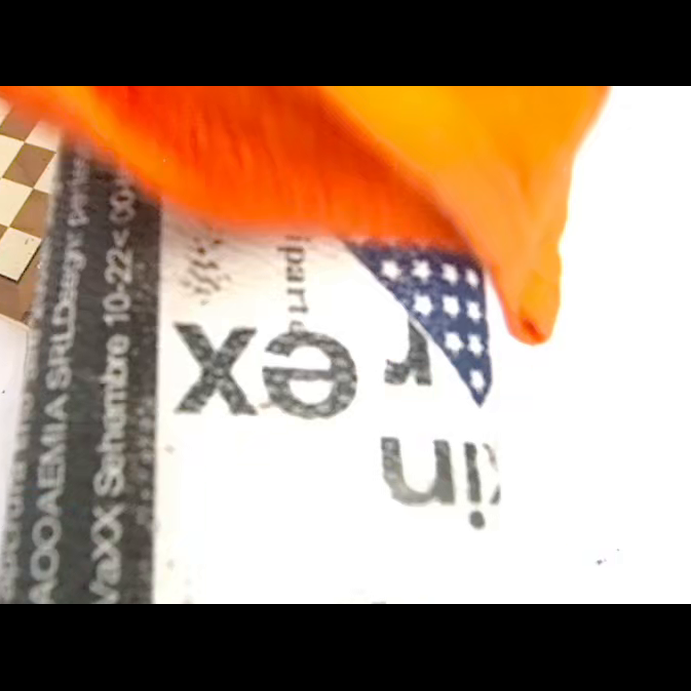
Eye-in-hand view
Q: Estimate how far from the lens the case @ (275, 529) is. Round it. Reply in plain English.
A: 7 centimeters.
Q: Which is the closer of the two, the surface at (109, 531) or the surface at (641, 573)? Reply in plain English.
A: Looks like the surface at (109, 531).
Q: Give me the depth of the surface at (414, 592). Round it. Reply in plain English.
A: The camera is 7 centimeters from the surface at (414, 592).
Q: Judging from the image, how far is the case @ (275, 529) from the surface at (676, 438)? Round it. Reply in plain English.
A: I'd say 27 centimeters.
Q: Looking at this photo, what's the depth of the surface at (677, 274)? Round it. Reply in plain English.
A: About 32 centimeters from the camera.
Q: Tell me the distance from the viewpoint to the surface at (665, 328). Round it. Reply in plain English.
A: About 31 centimeters.
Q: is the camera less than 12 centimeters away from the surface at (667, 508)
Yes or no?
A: No.
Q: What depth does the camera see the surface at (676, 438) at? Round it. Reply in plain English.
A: It's roughly 30 centimeters from the lens.
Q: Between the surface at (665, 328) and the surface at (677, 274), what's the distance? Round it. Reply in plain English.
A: Around 3 centimeters.
